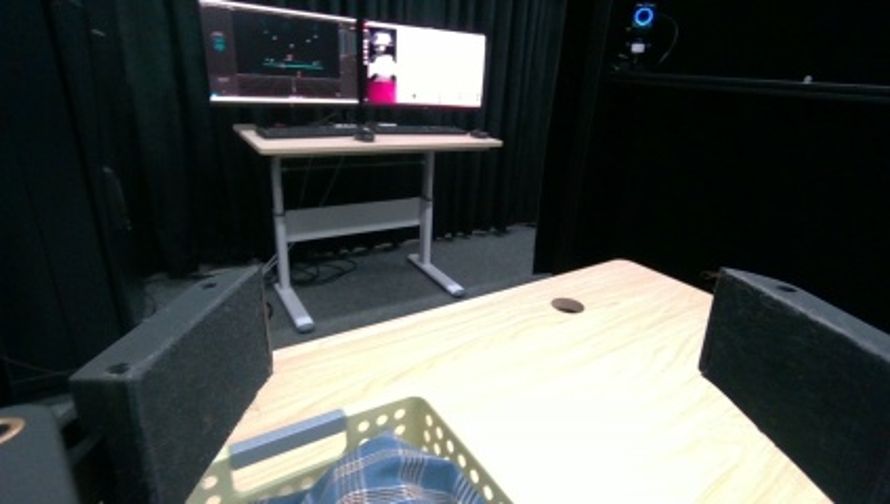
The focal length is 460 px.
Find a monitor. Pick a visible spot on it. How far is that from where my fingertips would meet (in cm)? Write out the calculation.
Where the fingertips would meet: pixel (483, 282), depth ≈ 11.4 cm
Monitor: pixel (280, 51), depth ≈ 179.7 cm
Ahead = object depth − fingertip depth = 179.7 − 11.4 = 168.3 cm
Right of the fingertips ≈ -66.4 cm
Down from the fingertips ≈ -80.4 cm
Straight-line distance = √(ahead² + right² + down²) = √(168.3² + (-66.4)² + (-80.4)²) = 198.0 cm
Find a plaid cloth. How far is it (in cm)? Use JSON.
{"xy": [385, 473], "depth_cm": 28.9}
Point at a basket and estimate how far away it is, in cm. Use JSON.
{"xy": [406, 416], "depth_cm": 36.0}
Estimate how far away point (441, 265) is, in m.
2.539
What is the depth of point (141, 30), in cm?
182.0
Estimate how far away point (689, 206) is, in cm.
159.7
